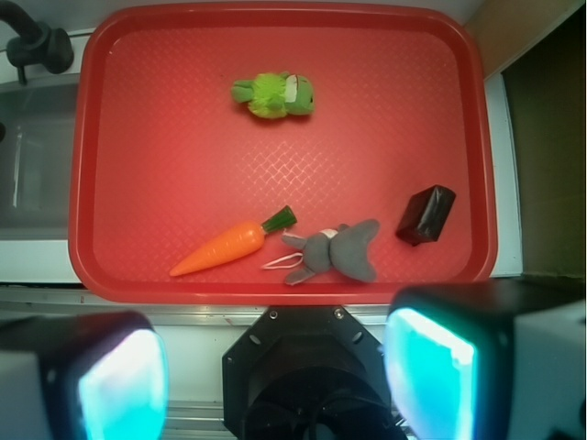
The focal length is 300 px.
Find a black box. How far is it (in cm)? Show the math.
Position in the image: (425, 214)
Endpoints: (412, 245), (439, 185)
Span in pixels = sqrt((439 - 412)^2 + (245 - 185)^2) = 66 px
Actual span: about 5.9 cm
Depth = focal length * actual span / span in pixels = 300 * 5.9 / 66 = 26.8 cm
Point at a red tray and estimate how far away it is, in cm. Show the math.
Position in the image: (276, 283)
Endpoints: (73, 153), (490, 153)
Span in pixels = 490 - 73 = 417 px
Actual span: about 40.6 cm
Depth = focal length * actual span / span in pixels = 300 * 40.6 / 417 = 29.2 cm
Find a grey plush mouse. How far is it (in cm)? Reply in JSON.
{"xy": [335, 253], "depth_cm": 25.0}
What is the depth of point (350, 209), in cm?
29.6
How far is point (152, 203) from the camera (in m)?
0.29
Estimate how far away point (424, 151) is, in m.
0.30
